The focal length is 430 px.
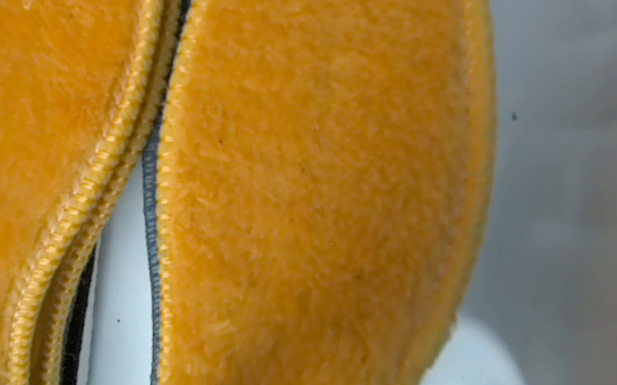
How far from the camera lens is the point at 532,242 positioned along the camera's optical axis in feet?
0.387

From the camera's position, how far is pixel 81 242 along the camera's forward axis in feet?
0.400

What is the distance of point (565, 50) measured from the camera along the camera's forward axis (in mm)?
115

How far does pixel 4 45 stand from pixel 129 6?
0.042 meters

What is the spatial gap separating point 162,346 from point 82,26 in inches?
3.25

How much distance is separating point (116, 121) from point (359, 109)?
0.211 ft

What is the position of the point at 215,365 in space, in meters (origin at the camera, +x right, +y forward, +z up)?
(-0.020, 0.091, -0.035)

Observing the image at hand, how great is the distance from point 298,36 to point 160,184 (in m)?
0.048

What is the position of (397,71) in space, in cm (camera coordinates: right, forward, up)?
(1.8, 9.2, 2.3)

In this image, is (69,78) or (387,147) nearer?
(387,147)

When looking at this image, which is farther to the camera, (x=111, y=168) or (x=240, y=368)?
(x=111, y=168)

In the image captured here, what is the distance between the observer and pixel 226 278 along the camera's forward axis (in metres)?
0.094

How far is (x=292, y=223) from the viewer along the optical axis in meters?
0.092

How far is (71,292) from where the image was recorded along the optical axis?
12.8cm

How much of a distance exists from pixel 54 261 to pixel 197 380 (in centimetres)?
5.6

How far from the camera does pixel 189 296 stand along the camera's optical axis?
9.6 centimetres

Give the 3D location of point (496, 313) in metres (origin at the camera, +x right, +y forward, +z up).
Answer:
(0.052, 0.120, -0.031)

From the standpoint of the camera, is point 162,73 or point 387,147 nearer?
point 387,147

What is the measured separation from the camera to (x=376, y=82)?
0.302 feet

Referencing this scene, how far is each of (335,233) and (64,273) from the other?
8.7 centimetres

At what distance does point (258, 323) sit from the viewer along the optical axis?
3.54 inches
